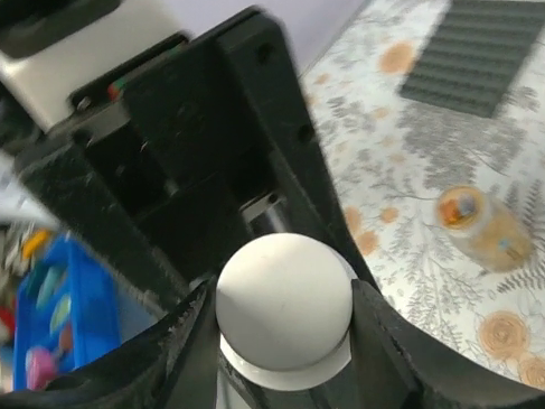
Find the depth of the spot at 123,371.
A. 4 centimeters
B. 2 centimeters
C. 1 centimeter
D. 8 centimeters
D.
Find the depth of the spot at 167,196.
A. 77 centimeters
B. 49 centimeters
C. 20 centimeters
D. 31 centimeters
C.
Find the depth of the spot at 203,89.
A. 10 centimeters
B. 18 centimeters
B.
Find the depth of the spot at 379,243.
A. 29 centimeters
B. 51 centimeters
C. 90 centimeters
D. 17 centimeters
B.
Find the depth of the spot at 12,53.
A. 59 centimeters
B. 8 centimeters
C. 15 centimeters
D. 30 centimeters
C.
